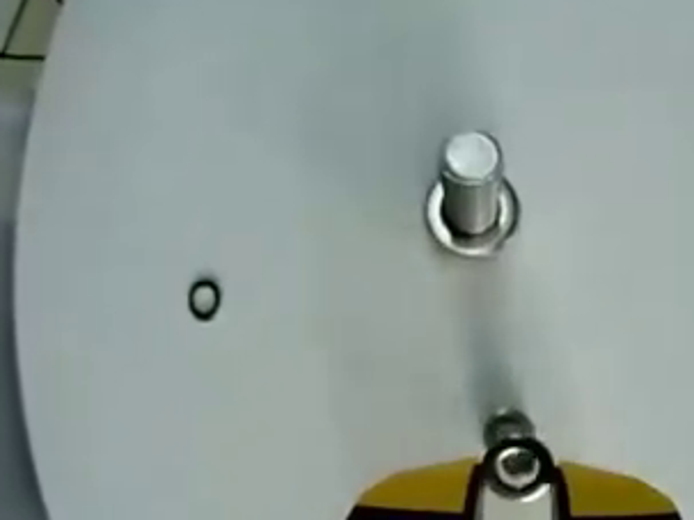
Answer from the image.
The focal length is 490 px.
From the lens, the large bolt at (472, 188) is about thirteen centimetres away.
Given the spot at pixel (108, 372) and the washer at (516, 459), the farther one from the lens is the spot at pixel (108, 372).
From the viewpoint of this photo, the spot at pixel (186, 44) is twenty-six centimetres away.
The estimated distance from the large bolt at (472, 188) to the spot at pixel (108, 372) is twenty centimetres.
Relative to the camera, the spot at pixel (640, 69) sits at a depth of nineteen centimetres.
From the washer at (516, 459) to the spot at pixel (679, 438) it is nine centimetres.
